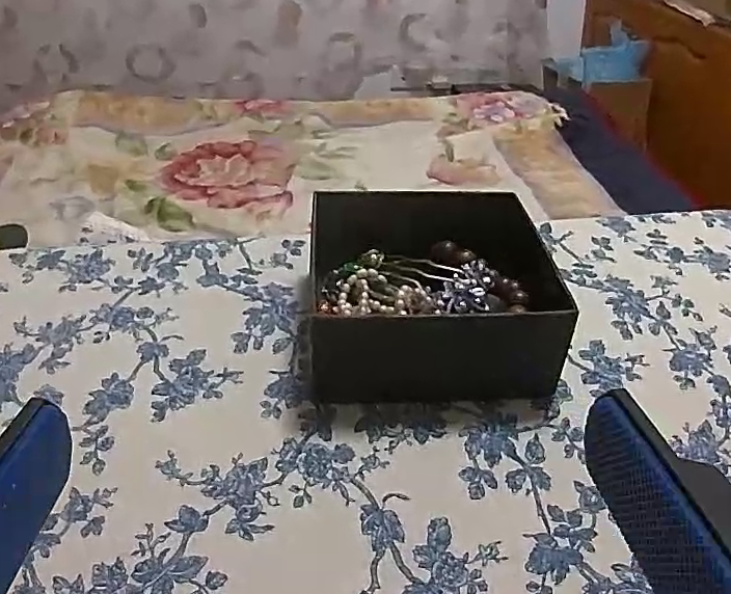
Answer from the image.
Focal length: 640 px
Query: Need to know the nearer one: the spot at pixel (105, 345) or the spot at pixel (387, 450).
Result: the spot at pixel (387, 450)
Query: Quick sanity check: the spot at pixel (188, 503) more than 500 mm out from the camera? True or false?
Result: false
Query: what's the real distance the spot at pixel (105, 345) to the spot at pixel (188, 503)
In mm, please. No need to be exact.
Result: 127 mm
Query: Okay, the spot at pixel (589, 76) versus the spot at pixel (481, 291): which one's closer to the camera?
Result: the spot at pixel (481, 291)
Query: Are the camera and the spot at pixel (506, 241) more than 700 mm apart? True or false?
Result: false
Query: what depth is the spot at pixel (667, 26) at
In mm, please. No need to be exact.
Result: 1742 mm
